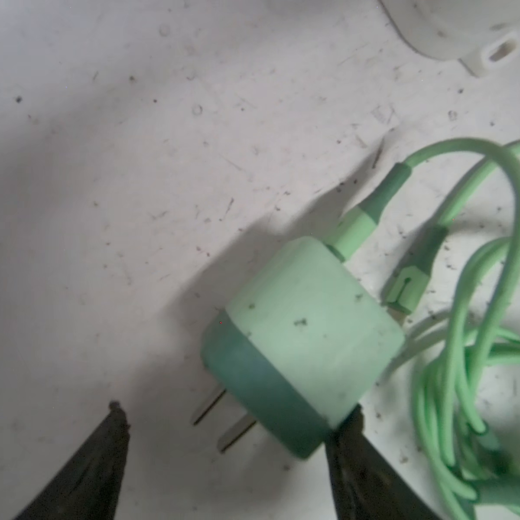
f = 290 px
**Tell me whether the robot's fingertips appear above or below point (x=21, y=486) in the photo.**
above

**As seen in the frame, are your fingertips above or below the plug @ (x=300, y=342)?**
below

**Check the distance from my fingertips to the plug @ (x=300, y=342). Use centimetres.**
4.0

